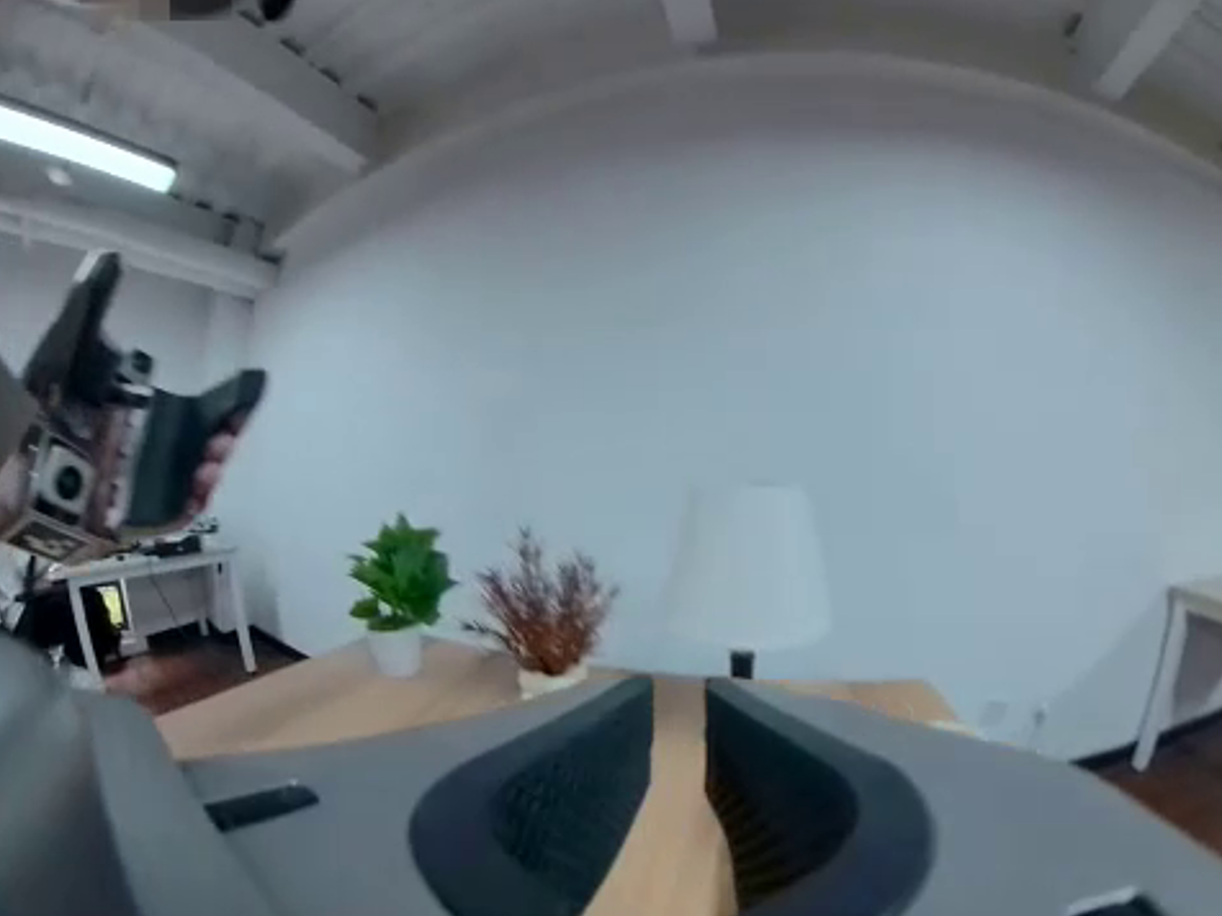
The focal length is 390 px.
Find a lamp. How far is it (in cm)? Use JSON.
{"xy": [747, 567], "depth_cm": 41.2}
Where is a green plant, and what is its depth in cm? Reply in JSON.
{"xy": [400, 577], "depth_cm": 58.7}
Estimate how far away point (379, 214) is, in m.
1.408
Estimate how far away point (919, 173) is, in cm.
91.2
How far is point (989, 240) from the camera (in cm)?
87.5
